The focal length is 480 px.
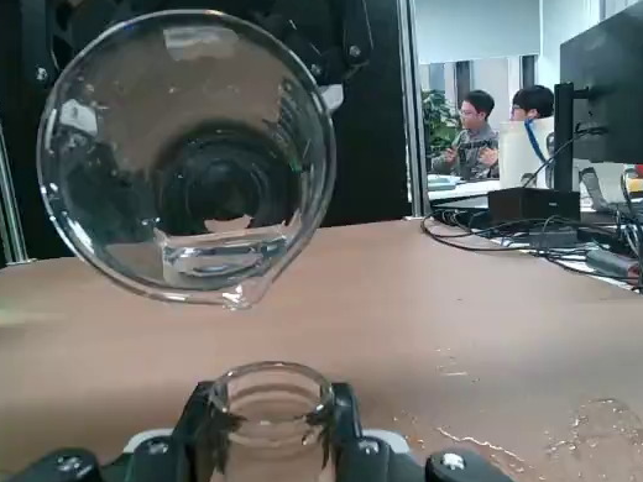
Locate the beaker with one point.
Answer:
(188, 157)

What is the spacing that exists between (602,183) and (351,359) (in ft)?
3.84

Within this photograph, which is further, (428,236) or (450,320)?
(428,236)

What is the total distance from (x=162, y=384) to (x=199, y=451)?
0.40 meters

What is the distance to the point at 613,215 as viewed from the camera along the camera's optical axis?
115.7 cm

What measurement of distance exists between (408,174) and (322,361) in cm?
102.0

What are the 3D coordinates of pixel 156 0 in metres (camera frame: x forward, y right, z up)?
(0.224, -0.079, 0.115)

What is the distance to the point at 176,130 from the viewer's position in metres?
0.20

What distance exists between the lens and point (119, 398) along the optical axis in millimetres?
459

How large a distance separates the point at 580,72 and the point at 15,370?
52.18 inches

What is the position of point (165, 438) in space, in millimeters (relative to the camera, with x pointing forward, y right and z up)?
(113, -37, -47)

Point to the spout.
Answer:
(241,298)

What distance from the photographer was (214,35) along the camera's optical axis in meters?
0.19

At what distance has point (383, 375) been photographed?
466mm

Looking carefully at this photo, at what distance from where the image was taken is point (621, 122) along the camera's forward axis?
1.04 m

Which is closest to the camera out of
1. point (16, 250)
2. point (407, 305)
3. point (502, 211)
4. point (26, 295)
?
point (407, 305)

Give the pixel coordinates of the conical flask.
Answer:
(275, 401)

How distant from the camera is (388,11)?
52.56 inches

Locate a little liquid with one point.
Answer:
(223, 256)

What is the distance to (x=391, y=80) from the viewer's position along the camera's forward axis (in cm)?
137.5

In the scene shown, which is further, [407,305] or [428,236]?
[428,236]
